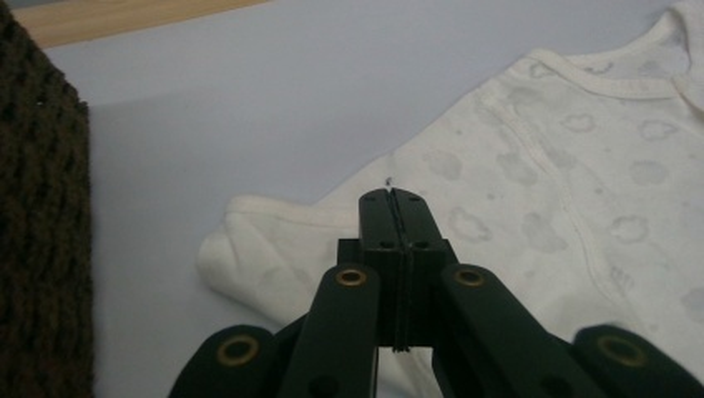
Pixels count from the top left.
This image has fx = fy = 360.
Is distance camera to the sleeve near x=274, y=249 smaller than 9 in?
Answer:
yes
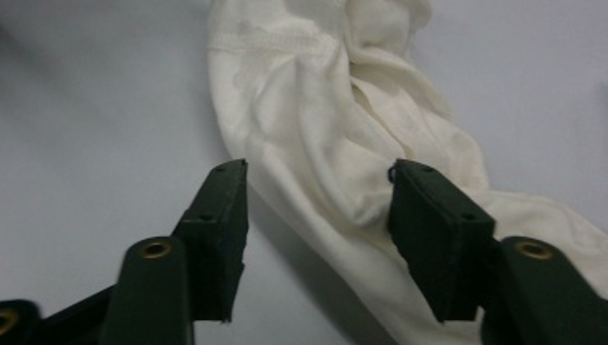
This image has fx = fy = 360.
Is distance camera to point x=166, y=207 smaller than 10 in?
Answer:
yes
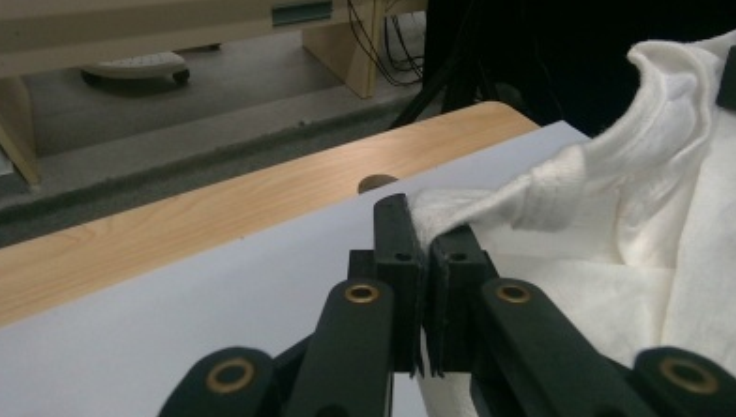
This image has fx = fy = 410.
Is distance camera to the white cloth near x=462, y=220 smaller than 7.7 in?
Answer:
yes
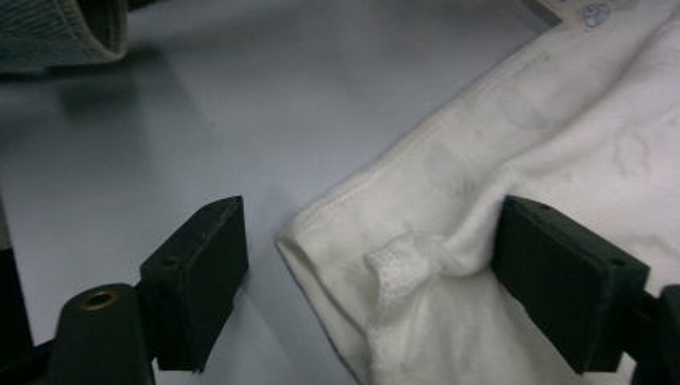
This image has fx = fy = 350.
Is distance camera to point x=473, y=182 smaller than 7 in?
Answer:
yes
